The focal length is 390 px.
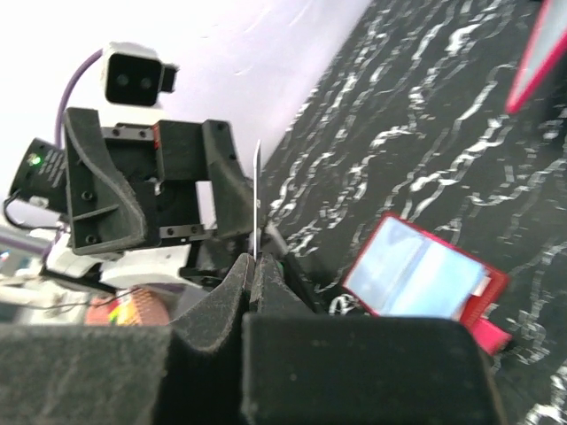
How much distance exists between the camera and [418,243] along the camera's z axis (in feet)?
1.291

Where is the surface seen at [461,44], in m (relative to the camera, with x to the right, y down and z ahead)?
(0.213, -0.201, 0.463)

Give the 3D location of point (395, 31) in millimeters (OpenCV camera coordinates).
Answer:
(168, -272, 580)

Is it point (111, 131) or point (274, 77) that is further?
point (274, 77)

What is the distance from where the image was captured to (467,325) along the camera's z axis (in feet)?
1.071

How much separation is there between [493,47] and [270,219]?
396 mm

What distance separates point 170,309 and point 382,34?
2.224ft

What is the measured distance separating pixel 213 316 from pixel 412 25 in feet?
1.936

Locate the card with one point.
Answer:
[258,199]

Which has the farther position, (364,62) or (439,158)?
(364,62)

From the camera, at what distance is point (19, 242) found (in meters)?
0.688

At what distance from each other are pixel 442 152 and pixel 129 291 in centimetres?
73.1

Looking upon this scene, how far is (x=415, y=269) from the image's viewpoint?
384 millimetres

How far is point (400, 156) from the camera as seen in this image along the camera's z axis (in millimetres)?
473

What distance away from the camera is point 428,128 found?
454 mm

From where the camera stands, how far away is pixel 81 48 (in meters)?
0.602

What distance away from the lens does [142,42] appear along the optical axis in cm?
62.8

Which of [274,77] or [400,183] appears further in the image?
[274,77]
